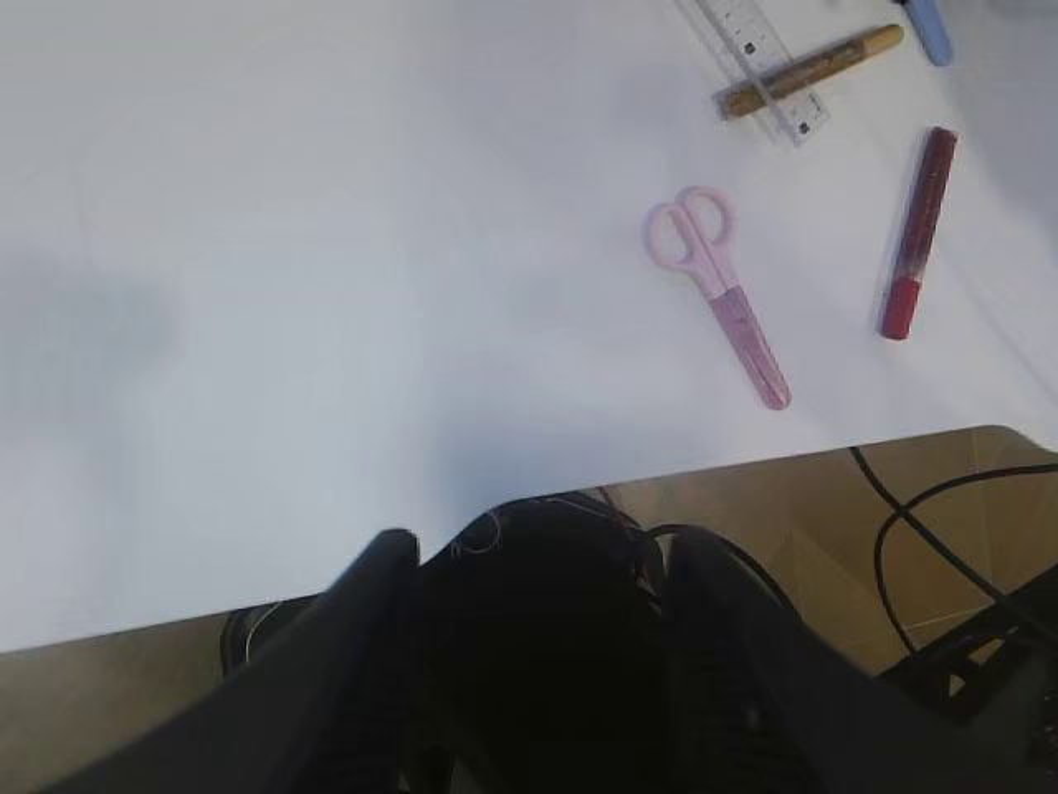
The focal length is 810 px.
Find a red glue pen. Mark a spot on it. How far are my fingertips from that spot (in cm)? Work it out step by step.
Where the fingertips would meet: pixel (545, 585), depth ≈ 12.0 cm
Red glue pen: pixel (918, 230), depth ≈ 46.3 cm
Ahead = object depth - fingertip depth = 46.3 - 12.0 = 34.3 cm
Right of the fingertips ≈ 21.7 cm
Down from the fingertips ≈ -11.1 cm
Distance = √(ahead² + right² + down²) = √(34.3² + 21.7² + (-11.1)²) = 42.1 cm
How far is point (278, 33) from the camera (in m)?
0.349
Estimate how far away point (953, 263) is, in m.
0.479
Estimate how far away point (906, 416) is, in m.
0.461
